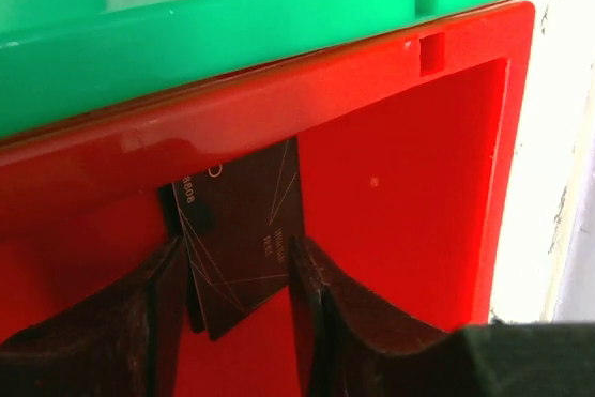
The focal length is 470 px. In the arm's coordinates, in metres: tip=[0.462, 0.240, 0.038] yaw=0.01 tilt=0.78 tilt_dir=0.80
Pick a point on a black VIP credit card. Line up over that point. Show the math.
Black VIP credit card: pixel (239, 199)
Spot straight below the gripper: (219, 230)
Error right in the image ≈ 0.008 m
Error up in the image ≈ 0.010 m
Image right, in the arm's axes = (cos(yaw), sin(yaw)) = (cos(0.01), sin(0.01)) = (1.000, 0.010)
Image up, in the arm's axes = (-sin(yaw), cos(yaw)) = (-0.010, 1.000)
Move = error right × image right + error up × image up = 0.008 × (1.000, 0.010) + 0.010 × (-0.010, 1.000) = (0.008, 0.010) m
Goal = tip + move = (0.462, 0.240) + (0.008, 0.010) = (0.470, 0.250) m
Length of the move = √(0.008² + 0.010²) = 0.013 m
Lined up to begin with (within 0.02 m)? 0.013 < 0.02, so yes
